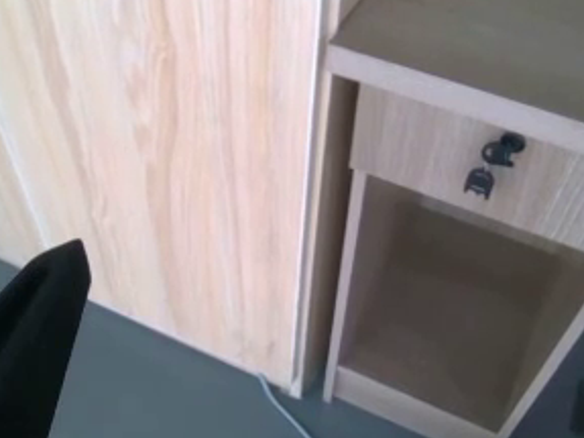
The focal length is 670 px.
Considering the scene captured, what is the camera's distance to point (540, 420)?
1.15m

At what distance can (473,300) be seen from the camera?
1148mm

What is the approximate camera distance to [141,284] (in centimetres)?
104.6

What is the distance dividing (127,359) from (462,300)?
2.007 feet

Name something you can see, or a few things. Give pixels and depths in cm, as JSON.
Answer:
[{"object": "locked drawer", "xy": [503, 163], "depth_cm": 61.2}]

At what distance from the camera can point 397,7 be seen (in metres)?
0.66

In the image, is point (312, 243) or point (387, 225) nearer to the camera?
point (312, 243)

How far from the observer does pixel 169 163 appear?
814 millimetres

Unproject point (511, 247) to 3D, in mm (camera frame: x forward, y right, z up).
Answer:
(1227, 399, -55)

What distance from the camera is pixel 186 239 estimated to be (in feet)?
2.98

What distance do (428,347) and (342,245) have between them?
0.933 ft

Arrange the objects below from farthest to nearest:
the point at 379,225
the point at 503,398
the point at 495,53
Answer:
the point at 503,398
the point at 379,225
the point at 495,53

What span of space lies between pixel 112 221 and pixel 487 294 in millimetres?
639

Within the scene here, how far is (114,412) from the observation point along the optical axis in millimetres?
1135

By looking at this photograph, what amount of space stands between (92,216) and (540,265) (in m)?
0.77

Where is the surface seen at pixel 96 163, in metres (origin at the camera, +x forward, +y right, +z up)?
(0.877, -0.254, 0.069)

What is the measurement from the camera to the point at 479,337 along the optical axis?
109.8 centimetres

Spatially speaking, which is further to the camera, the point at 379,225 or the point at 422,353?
the point at 422,353
